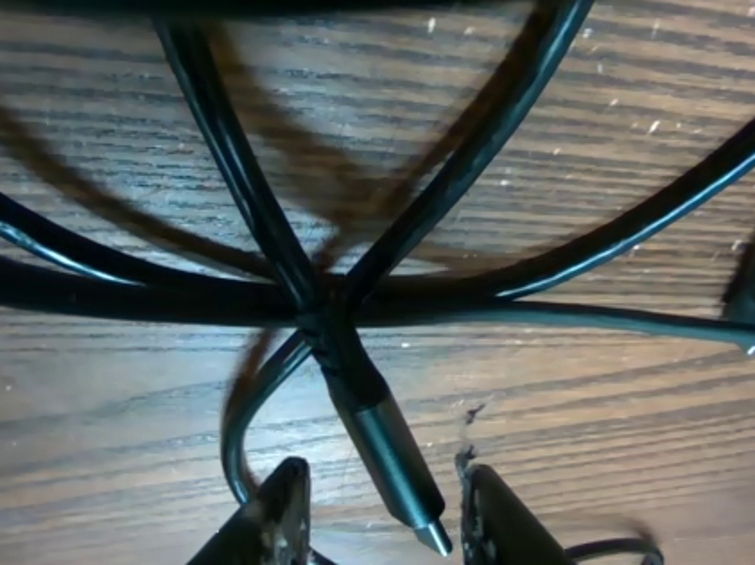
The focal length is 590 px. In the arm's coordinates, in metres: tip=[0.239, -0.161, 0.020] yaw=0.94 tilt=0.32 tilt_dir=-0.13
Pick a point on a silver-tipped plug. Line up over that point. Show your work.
Silver-tipped plug: pixel (395, 461)
Going straight down, the gripper lands at: (376, 425)
Error right in the picture ~ 0.003 m
Error up in the picture ~ -0.008 m
Picture right, in the arm's axes = (cos(yaw), sin(yaw)) = (cos(0.94), sin(0.94)) = (0.590, 0.808)
Picture up, in the arm's axes = (-sin(yaw), cos(yaw)) = (-0.808, 0.590)
Move = error right * picture right + error up * picture up = 0.003 * (0.590, 0.808) + (-0.008) * (-0.808, 0.590) = (0.008, -0.002) m
Target = tip + move = (0.239, -0.161) + (0.008, -0.002) = (0.247, -0.163) m
Distance to move = sqrt(0.008**2 + (-0.002)**2) = 0.008 m
Lined up before moving (within 0.02 m)? 0.008 < 0.02, so yes
